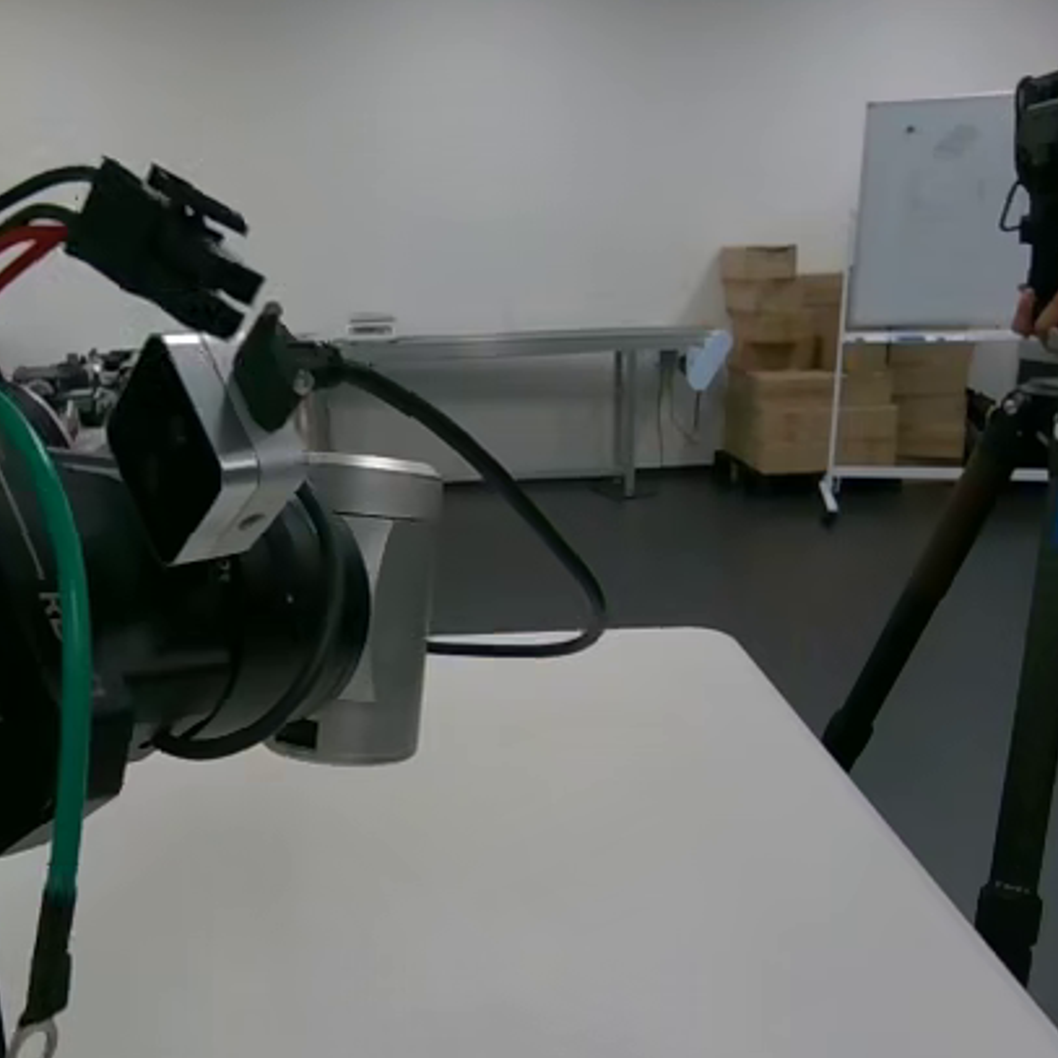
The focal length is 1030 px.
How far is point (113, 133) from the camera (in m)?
4.795
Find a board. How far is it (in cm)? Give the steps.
Position in the image: (931, 196)
Opposite edges: (937, 100), (937, 331)
Apparent size = 331 - 100 = 231 px
Physical size ≈ 89.6 cm
Distance = focal length · physical size / apparent size = 1030 · 89.6 / 231 = 399.5 cm
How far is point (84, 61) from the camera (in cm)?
470.4
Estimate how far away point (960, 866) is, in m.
2.055
